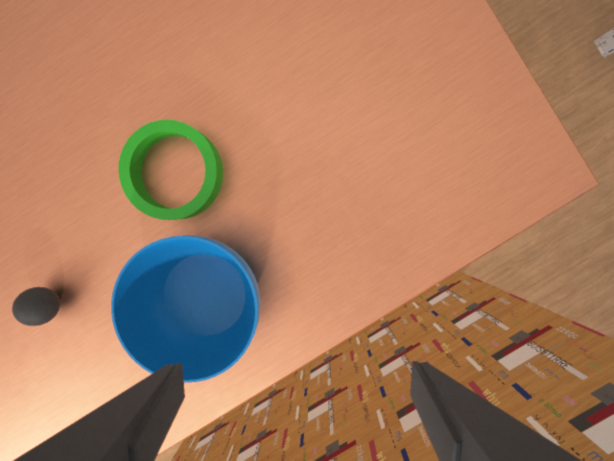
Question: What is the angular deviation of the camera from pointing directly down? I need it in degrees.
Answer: approximately 4°

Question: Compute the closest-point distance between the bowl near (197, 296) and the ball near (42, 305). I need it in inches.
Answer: approximately 3 in

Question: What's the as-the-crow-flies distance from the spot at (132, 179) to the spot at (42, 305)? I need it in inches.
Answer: approximately 6 in

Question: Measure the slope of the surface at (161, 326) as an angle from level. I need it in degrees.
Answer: approximately 54°

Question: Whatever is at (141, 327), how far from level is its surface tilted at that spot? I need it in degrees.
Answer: approximately 72°

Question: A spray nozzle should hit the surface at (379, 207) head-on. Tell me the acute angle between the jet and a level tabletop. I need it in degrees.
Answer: approximately 90°

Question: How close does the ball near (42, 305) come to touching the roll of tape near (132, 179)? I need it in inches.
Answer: approximately 5 in

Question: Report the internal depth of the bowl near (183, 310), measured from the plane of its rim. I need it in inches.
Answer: approximately 2 in

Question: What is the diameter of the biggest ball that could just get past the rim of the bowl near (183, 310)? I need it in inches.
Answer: approximately 5 in

